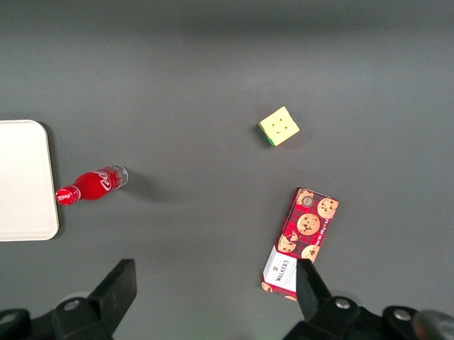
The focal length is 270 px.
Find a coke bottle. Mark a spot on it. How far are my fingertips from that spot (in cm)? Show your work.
Where the fingertips would meet: pixel (213, 264), depth: about 15.5 cm
Coke bottle: pixel (93, 184), depth: about 47.0 cm
Forward = object depth - fingertip depth = 47.0 - 15.5 = 31.5 cm
Right of the fingertips: about -22.6 cm
Down from the fingertips: about -2.9 cm
Distance = sqrt(forward^2 + right^2 + down^2) = sqrt(31.5^2 + (-22.6)^2 + (-2.9)^2) = 38.9 cm
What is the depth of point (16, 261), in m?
0.628
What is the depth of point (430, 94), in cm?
57.4
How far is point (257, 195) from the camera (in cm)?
60.5
